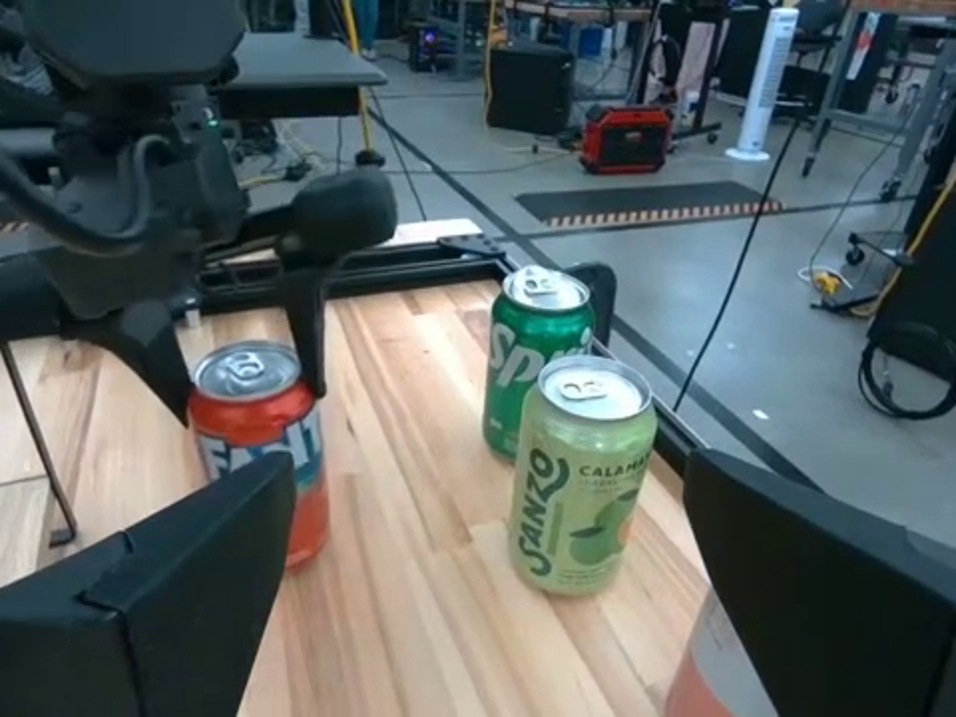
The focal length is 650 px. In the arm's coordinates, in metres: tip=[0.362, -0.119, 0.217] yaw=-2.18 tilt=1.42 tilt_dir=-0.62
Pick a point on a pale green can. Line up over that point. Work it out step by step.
Pale green can: pixel (580, 478)
Going straight down, the gripper lands: below the image
Gap right in the image ≈ 0.060 m
Gap up in the image ≈ 0.153 m
Image right, in the arm's axes = (cos(yaw), sin(yaw)) = (cos(-2.18), sin(-2.18)) = (-0.572, -0.820)
Image up, in the arm's axes = (-sin(yaw), cos(yaw)) = (0.820, -0.572)
Move = gap right * image right + gap up * image up = 0.060 * (-0.572, -0.820) + 0.153 * (0.820, -0.572) = (0.091, -0.137) m
Goal = tip + move = (0.362, -0.119) + (0.091, -0.137) = (0.453, -0.256) m
Length of the move = sqrt(0.091^2 + (-0.137)^2) = 0.164 m
Lined up before the move (within 0.02 m)? 0.164 >= 0.02, so no
